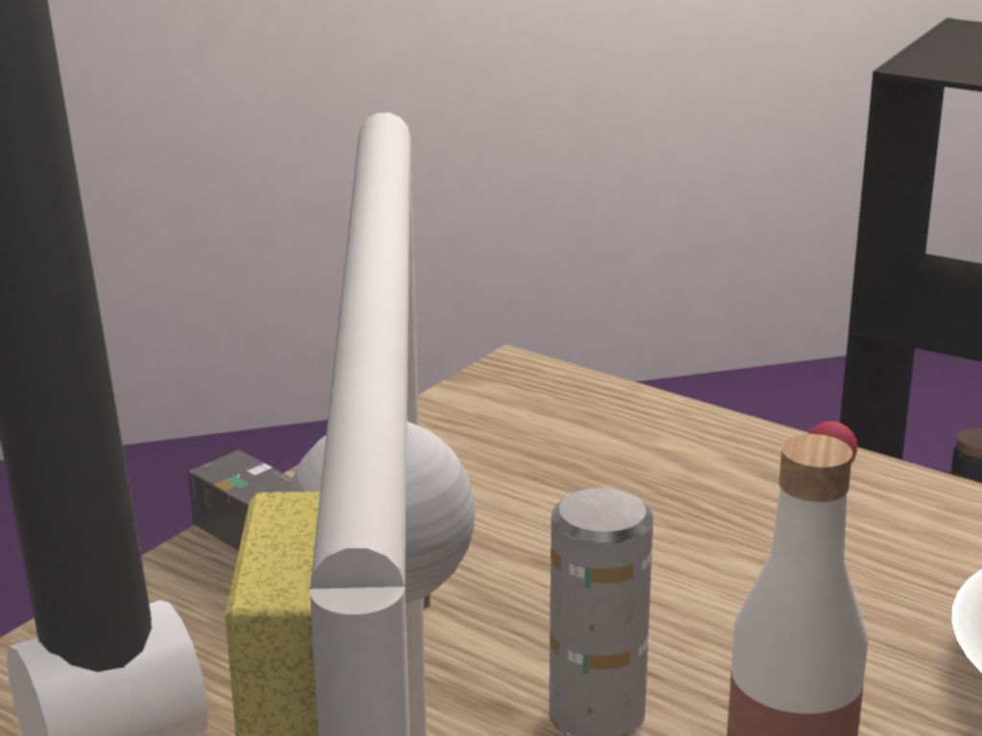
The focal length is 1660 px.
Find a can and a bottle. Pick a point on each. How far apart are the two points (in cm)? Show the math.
Can: at (599, 612), depth ≈ 85.7 cm
Bottle: at (802, 609), depth ≈ 72.4 cm
Difference in the image plane ≈ 8.2 cm
Depth difference = 85.7 − 72.4 = 13.3 cm
Distance = √(difference in the image plane² + depth difference²) = √(8.2² + 13.3²) = 15.6 cm
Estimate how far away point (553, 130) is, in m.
3.073
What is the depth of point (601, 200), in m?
3.158
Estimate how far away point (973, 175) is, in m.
3.351
